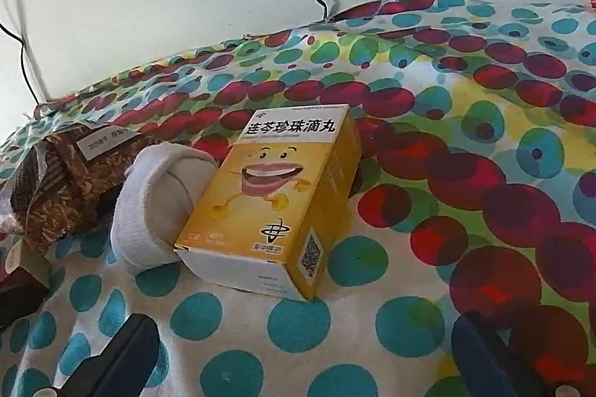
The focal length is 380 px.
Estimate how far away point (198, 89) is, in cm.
29.4
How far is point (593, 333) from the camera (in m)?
0.095
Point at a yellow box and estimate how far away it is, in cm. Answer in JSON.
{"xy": [263, 229], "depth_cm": 13.0}
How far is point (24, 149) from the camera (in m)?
0.378
